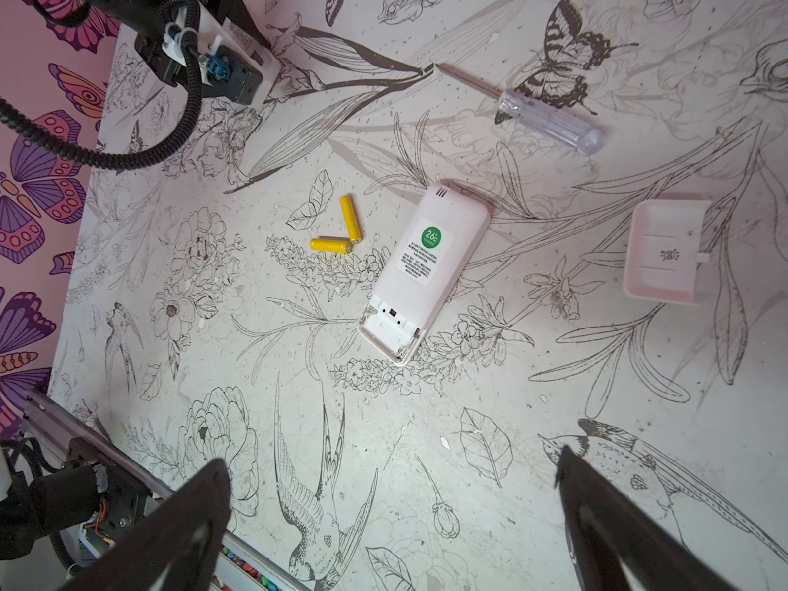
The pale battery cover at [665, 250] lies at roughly 19.4 centimeters from the camera.
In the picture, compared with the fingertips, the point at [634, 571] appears lower.
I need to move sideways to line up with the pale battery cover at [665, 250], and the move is 16.1 centimeters right.
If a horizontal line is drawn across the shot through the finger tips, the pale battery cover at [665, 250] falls above it.
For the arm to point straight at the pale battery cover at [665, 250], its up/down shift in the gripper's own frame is 1.8 centimeters up.
